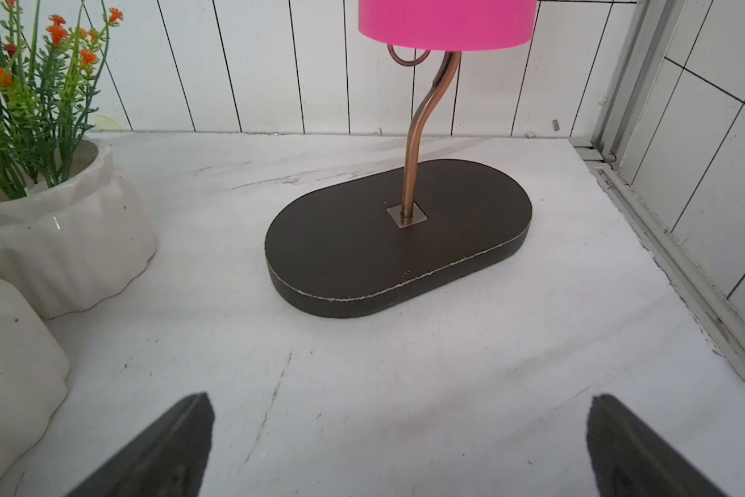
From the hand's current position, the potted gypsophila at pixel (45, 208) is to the left.
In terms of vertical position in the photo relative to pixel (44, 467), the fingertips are further up.
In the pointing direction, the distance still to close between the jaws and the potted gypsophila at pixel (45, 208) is 12.6 cm.
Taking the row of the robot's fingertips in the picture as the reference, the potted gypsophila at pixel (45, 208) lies above it.
